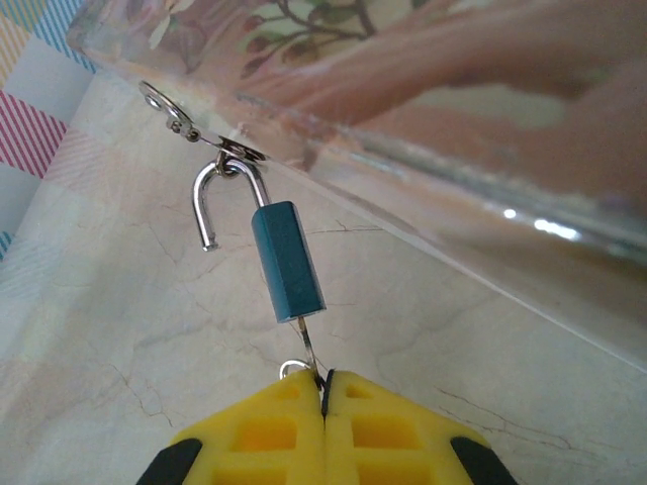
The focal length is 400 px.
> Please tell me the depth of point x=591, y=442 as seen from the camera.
8.1 cm
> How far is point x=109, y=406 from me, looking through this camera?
20.9 cm
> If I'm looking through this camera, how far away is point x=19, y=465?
25.5 cm
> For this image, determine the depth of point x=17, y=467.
25.6 cm
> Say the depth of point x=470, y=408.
9.8 cm
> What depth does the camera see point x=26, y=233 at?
47.0 cm
